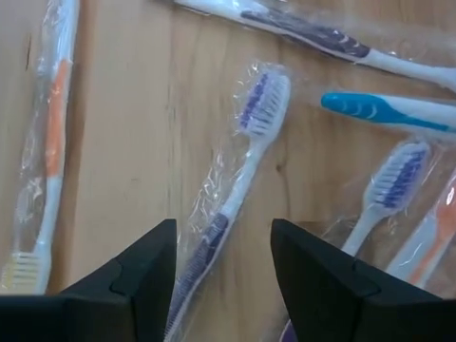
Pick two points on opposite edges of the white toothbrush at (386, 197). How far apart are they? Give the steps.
True size ≈ 1.6 cm
Edge pixels: (368, 185), (402, 209)
Apparent size = √((402 - 368)² + (209 - 185)²) = 42 px
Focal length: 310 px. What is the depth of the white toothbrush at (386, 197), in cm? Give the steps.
Depth = focal length × true size / apparent size = 310 × 1.6 / 42 = 11.8 cm
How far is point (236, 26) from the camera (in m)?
0.155
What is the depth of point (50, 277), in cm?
13.9
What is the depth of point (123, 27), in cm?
16.5
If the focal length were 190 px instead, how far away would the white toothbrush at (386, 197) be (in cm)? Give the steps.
Depth = focal length × true size / apparent size = 190 × 1.6 / 42 = 7.2 cm
